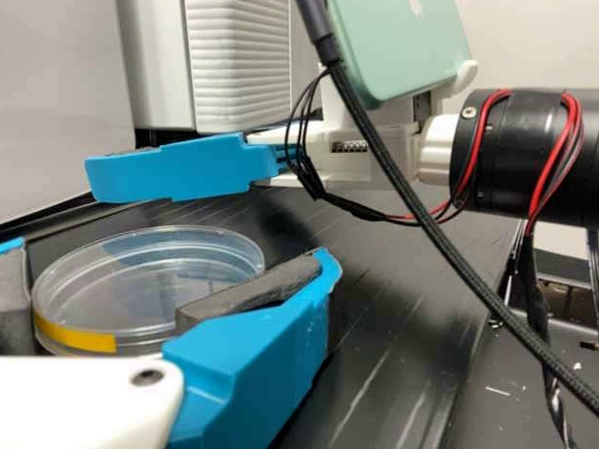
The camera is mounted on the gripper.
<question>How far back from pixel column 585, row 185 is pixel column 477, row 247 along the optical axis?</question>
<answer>About 9.6 cm.</answer>
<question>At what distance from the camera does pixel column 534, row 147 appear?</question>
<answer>About 16.5 cm.</answer>
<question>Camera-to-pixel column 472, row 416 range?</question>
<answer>About 33.7 cm.</answer>
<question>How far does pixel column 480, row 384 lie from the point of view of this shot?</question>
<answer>About 36.9 cm.</answer>
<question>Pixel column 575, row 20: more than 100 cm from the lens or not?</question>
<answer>No.</answer>
